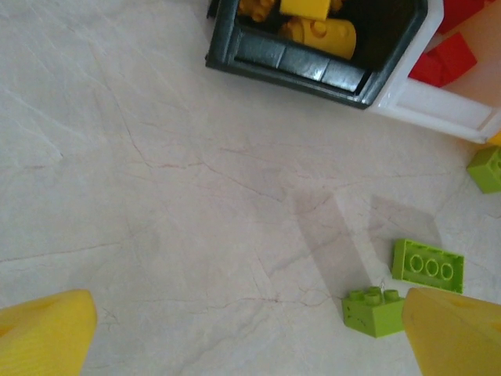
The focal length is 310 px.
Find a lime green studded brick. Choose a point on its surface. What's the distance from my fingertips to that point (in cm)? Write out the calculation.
Where the fingertips would meet: pixel (248, 305), depth ~ 9.3 cm
Lime green studded brick: pixel (484, 168), depth ~ 27.3 cm
Forward = object depth - fingertip depth = 27.3 - 9.3 = 18.0 cm
Right of the fingertips ~ 21.3 cm
Down from the fingertips ~ -5.3 cm
Straight-line distance = sqrt(forward**2 + right**2 + down**2) = sqrt(18.0**2 + 21.3**2 + (-5.3)**2) = 28.4 cm
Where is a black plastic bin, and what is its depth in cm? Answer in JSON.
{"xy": [246, 47], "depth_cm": 18.2}
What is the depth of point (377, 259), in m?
0.237
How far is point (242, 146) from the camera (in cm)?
21.3
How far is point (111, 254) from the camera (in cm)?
17.6
